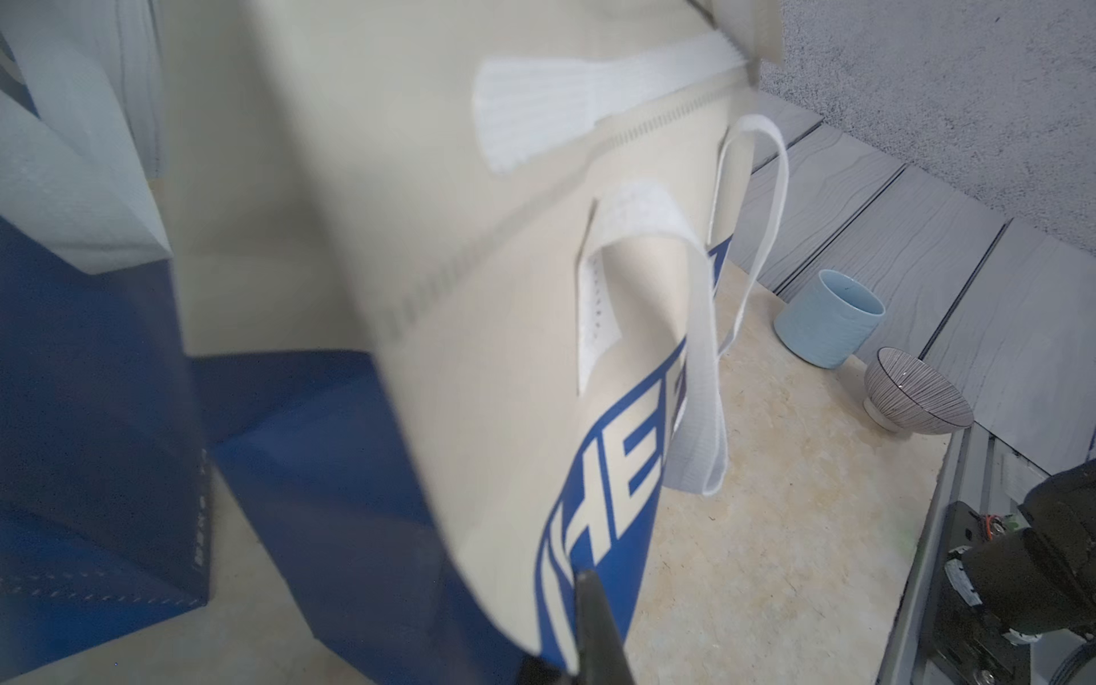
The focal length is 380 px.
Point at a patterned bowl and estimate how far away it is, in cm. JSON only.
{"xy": [911, 401], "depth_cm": 41.9}
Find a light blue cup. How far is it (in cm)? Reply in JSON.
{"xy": [831, 317], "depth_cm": 47.4}
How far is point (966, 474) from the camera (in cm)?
44.8
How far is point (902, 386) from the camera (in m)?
0.468
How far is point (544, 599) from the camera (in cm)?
6.4
